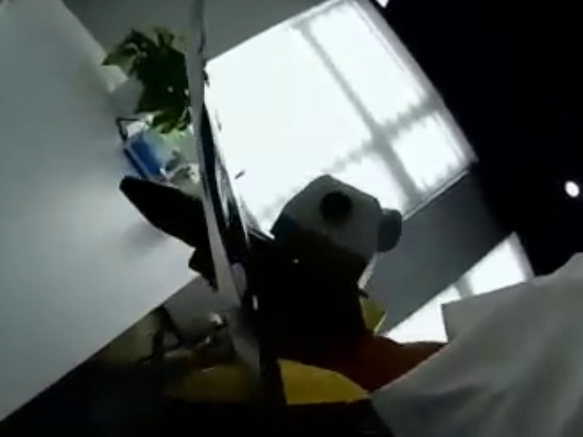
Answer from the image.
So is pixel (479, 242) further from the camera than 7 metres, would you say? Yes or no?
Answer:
no
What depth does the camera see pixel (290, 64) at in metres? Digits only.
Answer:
2.65
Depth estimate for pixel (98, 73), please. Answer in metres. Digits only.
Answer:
1.13
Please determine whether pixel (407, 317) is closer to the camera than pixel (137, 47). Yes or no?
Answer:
no
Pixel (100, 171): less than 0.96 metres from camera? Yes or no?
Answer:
yes
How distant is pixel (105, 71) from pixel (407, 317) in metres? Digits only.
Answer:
2.56
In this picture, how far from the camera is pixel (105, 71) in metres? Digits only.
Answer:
1.25
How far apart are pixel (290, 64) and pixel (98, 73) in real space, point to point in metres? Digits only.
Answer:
1.79
